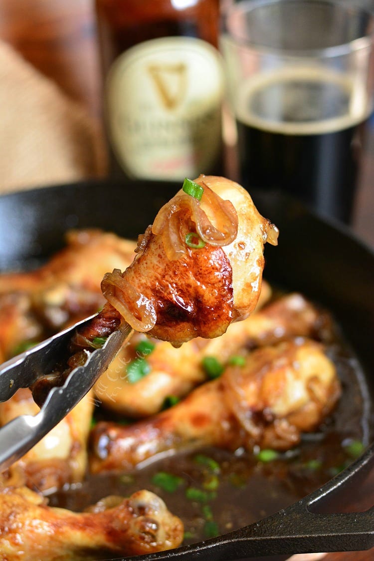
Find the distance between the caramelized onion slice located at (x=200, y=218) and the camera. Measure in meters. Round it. 0.36
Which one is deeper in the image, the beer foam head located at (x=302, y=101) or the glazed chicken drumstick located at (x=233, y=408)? beer foam head
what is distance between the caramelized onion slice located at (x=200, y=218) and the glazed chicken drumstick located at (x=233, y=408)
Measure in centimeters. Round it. 13
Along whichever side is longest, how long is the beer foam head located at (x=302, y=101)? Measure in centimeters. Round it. 8
